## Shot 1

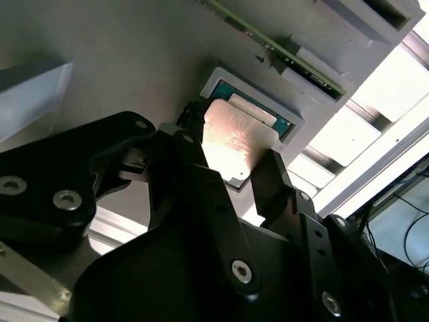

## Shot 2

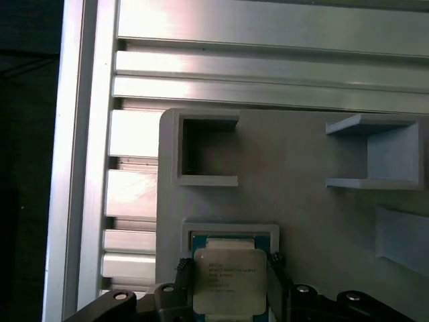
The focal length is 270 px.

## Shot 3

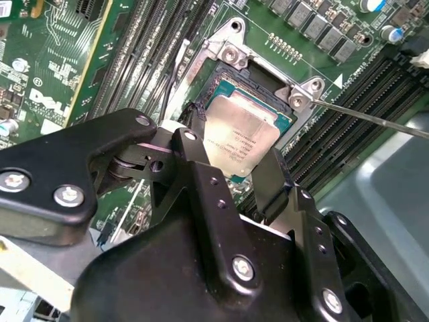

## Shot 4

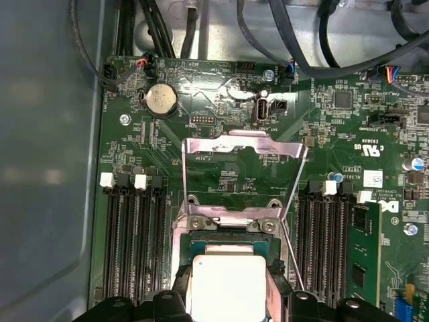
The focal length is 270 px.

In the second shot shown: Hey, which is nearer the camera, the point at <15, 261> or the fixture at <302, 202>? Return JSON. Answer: {"answer": "fixture at <302, 202>"}
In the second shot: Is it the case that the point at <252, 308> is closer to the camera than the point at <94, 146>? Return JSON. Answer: {"answer": true}
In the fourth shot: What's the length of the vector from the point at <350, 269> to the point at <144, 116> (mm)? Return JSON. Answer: {"answer_mm": 166}
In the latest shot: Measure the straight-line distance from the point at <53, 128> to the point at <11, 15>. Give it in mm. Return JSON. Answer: {"answer_mm": 48}
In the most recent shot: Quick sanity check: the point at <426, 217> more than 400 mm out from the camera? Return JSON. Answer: {"answer": false}
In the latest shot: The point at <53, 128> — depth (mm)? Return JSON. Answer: {"answer_mm": 126}
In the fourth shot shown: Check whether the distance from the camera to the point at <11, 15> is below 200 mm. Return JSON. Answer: {"answer": true}
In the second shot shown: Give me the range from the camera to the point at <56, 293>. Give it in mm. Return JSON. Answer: {"answer_mm": 173}
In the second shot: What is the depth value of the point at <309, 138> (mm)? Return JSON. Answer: {"answer_mm": 171}
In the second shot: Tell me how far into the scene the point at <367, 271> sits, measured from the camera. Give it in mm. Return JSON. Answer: {"answer_mm": 169}
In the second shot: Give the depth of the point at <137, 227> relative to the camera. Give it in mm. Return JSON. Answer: {"answer_mm": 177}
